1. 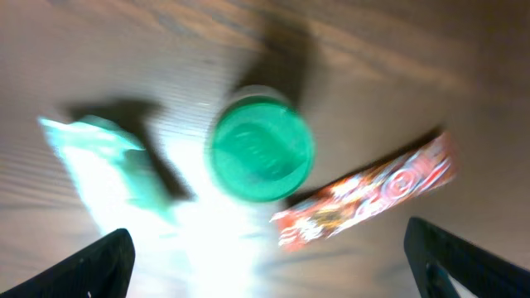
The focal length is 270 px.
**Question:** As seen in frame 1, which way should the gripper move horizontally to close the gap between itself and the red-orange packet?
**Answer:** right

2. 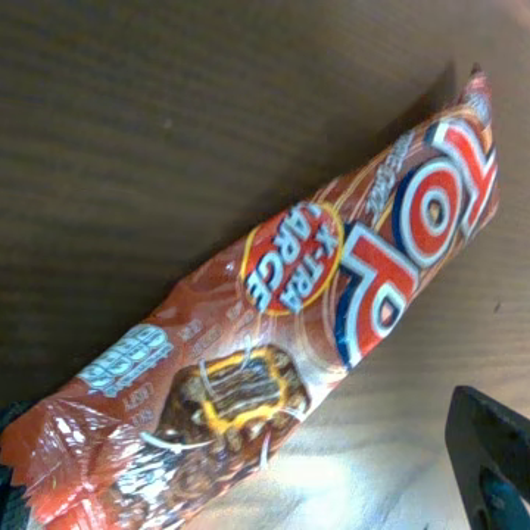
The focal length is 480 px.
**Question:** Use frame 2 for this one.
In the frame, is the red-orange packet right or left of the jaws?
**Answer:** left

